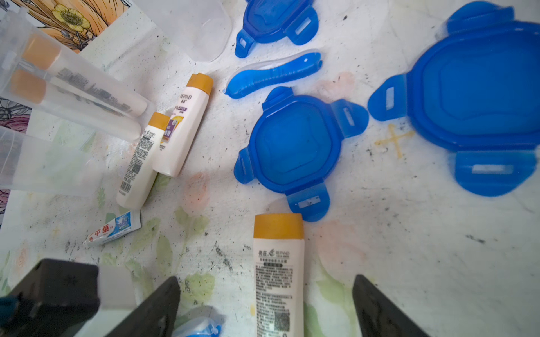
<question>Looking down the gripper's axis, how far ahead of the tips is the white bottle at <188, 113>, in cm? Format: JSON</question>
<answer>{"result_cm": 16.0}</answer>
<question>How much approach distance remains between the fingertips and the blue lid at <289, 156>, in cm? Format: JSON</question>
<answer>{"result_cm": 9.7}</answer>
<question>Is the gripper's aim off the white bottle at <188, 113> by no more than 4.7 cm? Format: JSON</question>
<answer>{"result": false}</answer>
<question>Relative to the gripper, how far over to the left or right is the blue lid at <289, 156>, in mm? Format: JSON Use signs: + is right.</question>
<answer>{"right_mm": 21}</answer>
